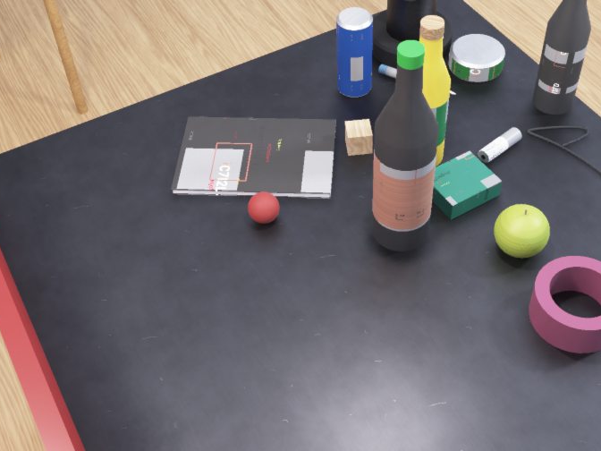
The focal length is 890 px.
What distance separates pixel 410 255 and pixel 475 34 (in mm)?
440

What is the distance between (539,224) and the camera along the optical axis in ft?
3.658

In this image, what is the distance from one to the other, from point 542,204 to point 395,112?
31.2 cm

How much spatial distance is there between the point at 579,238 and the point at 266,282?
414 millimetres

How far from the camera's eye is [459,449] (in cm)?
98.3

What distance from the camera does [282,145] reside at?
4.268 feet

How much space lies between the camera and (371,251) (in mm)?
1175

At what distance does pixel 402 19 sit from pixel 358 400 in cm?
63.1

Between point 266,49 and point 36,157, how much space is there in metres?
1.309

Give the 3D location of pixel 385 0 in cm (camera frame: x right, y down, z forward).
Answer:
(25.3, -67.2, 266.4)

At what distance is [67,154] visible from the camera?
1323 millimetres

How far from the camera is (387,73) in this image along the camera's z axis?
1399mm

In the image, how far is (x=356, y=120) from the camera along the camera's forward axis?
129.1 cm

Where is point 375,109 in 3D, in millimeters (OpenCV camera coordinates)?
(114, -176, 1357)

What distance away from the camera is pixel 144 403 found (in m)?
1.040

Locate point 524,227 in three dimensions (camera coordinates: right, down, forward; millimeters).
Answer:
(279, 3, 1111)

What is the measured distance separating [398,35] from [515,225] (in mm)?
430

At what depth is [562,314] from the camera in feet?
3.402
